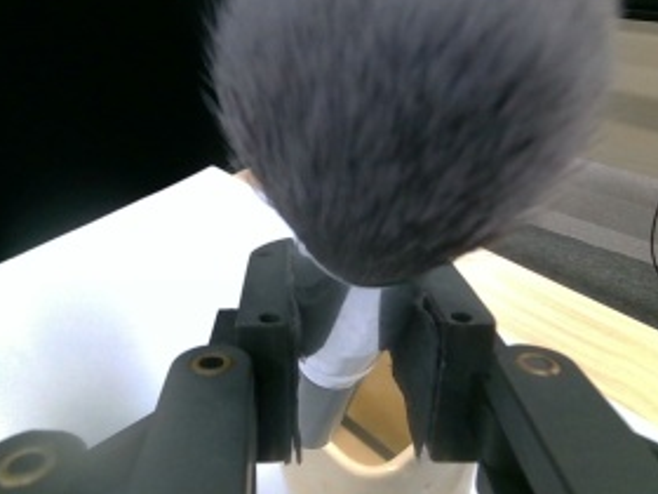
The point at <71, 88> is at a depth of 834 millimeters.
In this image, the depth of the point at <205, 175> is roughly 610 millimeters.
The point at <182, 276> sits 460 millimeters from the camera.
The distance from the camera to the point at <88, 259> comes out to 491 millimeters.
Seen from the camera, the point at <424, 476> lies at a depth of 204 millimeters.
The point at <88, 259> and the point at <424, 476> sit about 407 millimeters from each other.
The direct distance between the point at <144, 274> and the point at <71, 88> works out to 539 millimeters.
